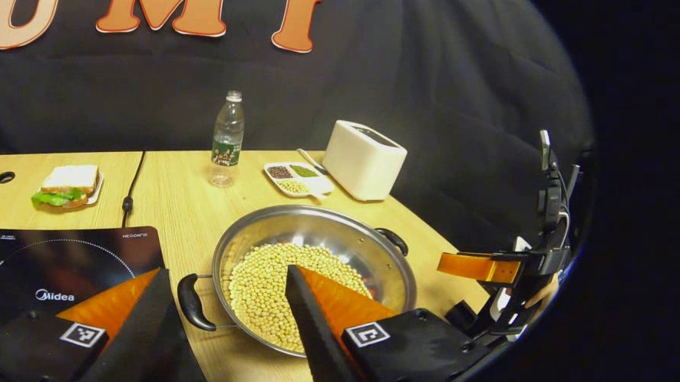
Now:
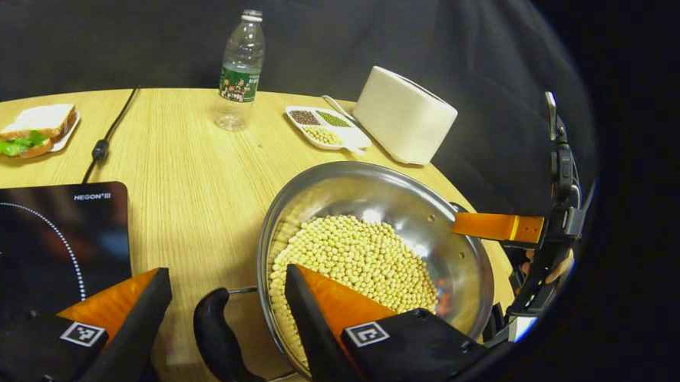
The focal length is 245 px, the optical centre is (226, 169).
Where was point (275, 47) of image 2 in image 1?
[255, 110]
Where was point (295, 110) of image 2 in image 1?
[272, 166]
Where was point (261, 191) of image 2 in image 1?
hidden
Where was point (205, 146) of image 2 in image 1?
[203, 199]
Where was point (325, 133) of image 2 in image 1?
[295, 185]
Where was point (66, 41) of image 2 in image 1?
[81, 104]
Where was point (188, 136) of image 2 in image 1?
[190, 192]
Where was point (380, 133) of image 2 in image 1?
[342, 178]
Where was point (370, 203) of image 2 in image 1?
[322, 234]
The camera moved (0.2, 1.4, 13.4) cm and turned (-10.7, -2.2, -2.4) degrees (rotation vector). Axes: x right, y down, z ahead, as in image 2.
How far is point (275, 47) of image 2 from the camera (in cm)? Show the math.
In image 1: (255, 110)
Lens distortion: too large to triangulate
Depth by eye ≈ 49.4 cm
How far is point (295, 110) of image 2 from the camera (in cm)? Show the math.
In image 1: (272, 166)
Lens distortion: too large to triangulate
Depth by eye ≈ 48.4 cm
